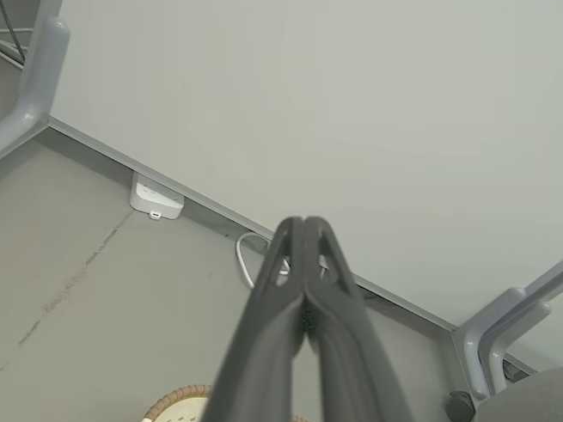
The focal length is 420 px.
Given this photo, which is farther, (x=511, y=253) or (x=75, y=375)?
(x=511, y=253)

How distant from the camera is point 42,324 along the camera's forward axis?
57.2 centimetres

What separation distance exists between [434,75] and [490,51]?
0.084m

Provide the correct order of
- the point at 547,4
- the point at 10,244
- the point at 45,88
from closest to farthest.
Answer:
1. the point at 547,4
2. the point at 10,244
3. the point at 45,88

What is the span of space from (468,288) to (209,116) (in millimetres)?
612

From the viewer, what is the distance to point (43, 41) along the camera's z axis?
25.49 inches

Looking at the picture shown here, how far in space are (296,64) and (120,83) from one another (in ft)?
0.941

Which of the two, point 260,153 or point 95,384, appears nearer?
point 95,384

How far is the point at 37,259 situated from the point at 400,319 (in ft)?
2.409

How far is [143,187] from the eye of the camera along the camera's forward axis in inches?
31.36

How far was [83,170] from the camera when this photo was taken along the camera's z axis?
31.41 inches

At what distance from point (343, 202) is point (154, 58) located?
0.394m

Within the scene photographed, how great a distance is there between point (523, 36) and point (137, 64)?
57.8cm

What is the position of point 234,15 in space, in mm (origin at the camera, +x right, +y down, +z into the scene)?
(-68, -283, 602)

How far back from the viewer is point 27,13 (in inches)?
42.67

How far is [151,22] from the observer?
0.624 metres

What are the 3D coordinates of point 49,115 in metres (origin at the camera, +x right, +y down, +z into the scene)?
(-0.395, -0.164, 0.734)

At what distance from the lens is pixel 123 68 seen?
2.200ft

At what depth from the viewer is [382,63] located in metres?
0.609

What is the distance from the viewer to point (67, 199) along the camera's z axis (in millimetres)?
734

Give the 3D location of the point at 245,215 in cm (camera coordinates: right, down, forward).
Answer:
(-6.7, 0.7, 80.4)

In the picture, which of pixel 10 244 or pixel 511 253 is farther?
pixel 511 253

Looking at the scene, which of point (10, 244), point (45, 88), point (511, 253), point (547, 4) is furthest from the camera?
point (511, 253)
